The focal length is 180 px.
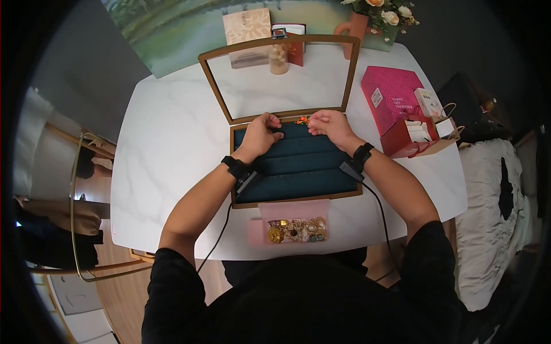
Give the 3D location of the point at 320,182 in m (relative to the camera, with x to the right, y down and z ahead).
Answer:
(0.101, 0.013, 0.453)

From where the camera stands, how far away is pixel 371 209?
45.9cm

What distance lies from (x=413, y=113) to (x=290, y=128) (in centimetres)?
38.0

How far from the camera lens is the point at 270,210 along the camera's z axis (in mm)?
460

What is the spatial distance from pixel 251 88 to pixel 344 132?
0.360 metres

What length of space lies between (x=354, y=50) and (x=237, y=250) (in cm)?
58.8

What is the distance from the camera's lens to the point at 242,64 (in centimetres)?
56.6

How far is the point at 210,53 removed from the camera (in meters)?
0.288

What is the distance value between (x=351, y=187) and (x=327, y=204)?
78mm

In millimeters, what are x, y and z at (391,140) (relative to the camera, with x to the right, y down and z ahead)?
(317, -106, 429)

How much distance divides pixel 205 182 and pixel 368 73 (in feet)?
1.867

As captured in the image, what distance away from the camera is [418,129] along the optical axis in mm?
381

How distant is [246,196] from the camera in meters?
0.459

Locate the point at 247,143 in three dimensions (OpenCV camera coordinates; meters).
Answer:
(-0.081, -0.082, 0.408)

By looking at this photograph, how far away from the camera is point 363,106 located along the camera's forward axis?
20.19 inches

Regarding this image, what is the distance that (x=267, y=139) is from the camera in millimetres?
419

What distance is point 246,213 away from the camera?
1.498 ft

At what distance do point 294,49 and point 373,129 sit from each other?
390 millimetres
